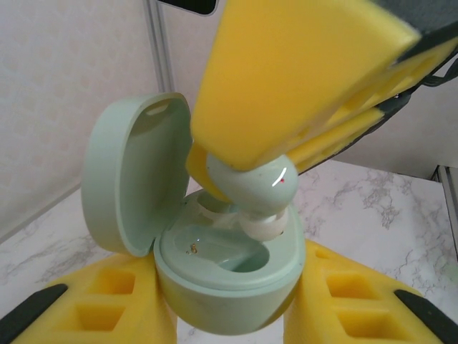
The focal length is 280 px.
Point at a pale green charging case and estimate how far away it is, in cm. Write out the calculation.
Position in the image: (227, 282)
Endpoints: (95, 124), (282, 312)
Span in pixels = sqrt((282 - 95)^2 + (312 - 124)^2) = 265 px
True span: about 5.9 cm
Depth = focal length * true span / span in pixels = 280 * 5.9 / 265 = 6.2 cm
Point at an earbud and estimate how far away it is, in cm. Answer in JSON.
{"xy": [261, 191], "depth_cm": 5.4}
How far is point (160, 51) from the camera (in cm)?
76.4
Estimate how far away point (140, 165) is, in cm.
7.9
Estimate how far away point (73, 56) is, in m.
0.56
